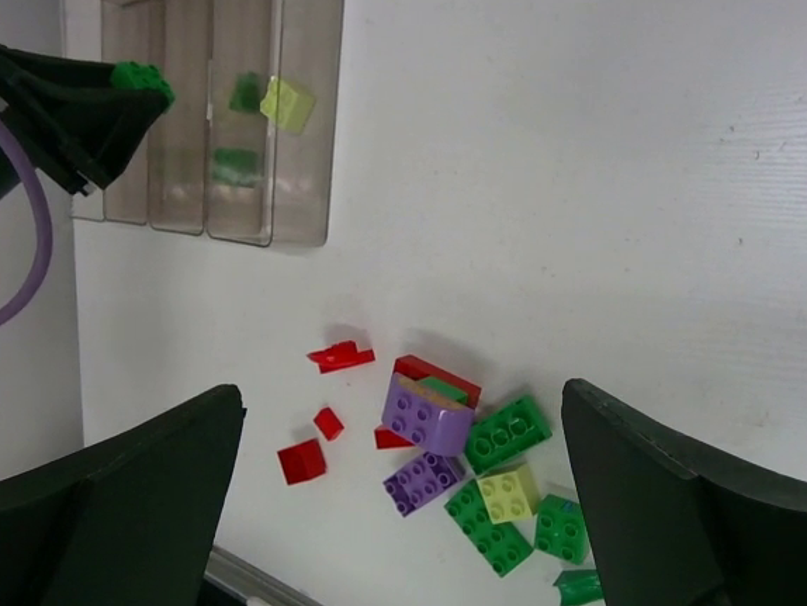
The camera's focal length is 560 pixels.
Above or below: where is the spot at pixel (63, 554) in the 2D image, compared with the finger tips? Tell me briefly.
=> In the 2D image, the spot at pixel (63, 554) is below the finger tips.
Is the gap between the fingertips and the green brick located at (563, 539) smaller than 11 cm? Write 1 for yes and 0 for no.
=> 0
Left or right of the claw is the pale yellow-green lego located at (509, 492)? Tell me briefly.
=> right
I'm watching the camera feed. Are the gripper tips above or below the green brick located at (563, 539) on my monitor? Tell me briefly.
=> In the 2D image, the gripper tips are above the green brick located at (563, 539).
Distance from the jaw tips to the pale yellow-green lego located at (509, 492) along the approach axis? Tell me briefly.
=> Approximately 6.4 cm.
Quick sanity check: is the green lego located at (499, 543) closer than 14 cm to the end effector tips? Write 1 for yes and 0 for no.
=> 0
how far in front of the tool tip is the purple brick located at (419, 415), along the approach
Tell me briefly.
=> 9.8 cm more.
